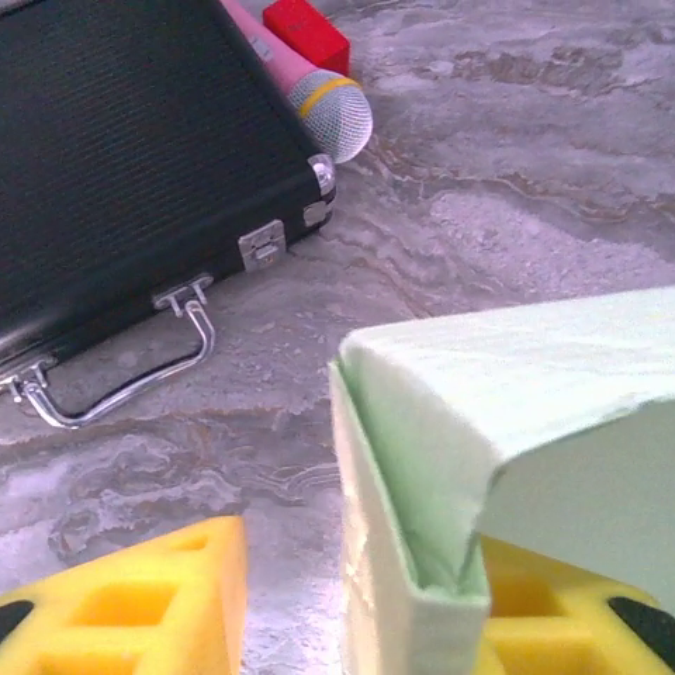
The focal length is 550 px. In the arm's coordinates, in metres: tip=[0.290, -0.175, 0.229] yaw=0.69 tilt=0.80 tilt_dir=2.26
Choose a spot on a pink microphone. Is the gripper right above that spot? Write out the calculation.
Pink microphone: at (322, 106)
Going straight down, the gripper lands at: (315, 545)
Error right in the image ≈ 0.005 m
Error up in the image ≈ 0.240 m
Image right, in the arm's axes = (cos(yaw), sin(yaw)) = (cos(0.69), sin(0.69)) = (0.771, 0.637)
Image up, in the arm's axes = (-sin(yaw), cos(yaw)) = (-0.637, 0.771)
Move = error right * image right + error up * image up = 0.005 * (0.771, 0.637) + 0.240 * (-0.637, 0.771) = (-0.149, 0.188) m
New position = tip + move = (0.290, -0.175) + (-0.149, 0.188) = (0.141, 0.013) m
Length of the move = sqrt((-0.149)^2 + 0.188^2) = 0.240 m
Lined up (within 0.02 m)? 0.240 >= 0.02, so no
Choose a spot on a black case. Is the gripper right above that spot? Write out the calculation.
Black case: at (34, 183)
Going straight down, the gripper lands at: (315, 545)
Error right in the image ≈ -0.147 m
Error up in the image ≈ 0.177 m
Image right, in the arm's axes = (cos(yaw), sin(yaw)) = (cos(0.69), sin(0.69)) = (0.771, 0.637)
Image up, in the arm's axes = (-sin(yaw), cos(yaw)) = (-0.637, 0.771)
Move = error right * image right + error up * image up = -0.147 * (0.771, 0.637) + 0.177 * (-0.637, 0.771) = (-0.226, 0.043) m
New position = tip + move = (0.290, -0.175) + (-0.226, 0.043) = (0.064, -0.132) m
Length of the move = sqrt((-0.226)^2 + 0.043^2) = 0.230 m
Lined up (within 0.02 m)? 0.230 >= 0.02, so no
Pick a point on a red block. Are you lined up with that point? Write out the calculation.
Red block: at (304, 31)
Going straight down, the gripper lands at: (315, 545)
Error right in the image ≈ -0.006 m
Error up in the image ≈ 0.318 m
Image right, in the arm's axes = (cos(yaw), sin(yaw)) = (cos(0.69), sin(0.69)) = (0.771, 0.637)
Image up, in the arm's axes = (-sin(yaw), cos(yaw)) = (-0.637, 0.771)
Move = error right * image right + error up * image up = -0.006 * (0.771, 0.637) + 0.318 * (-0.637, 0.771) = (-0.207, 0.241) m
New position = tip + move = (0.290, -0.175) + (-0.207, 0.241) = (0.083, 0.066) m
Length of the move = sqrt((-0.207)^2 + 0.241^2) = 0.318 m
Lined up (within 0.02 m)? 0.318 >= 0.02, so no
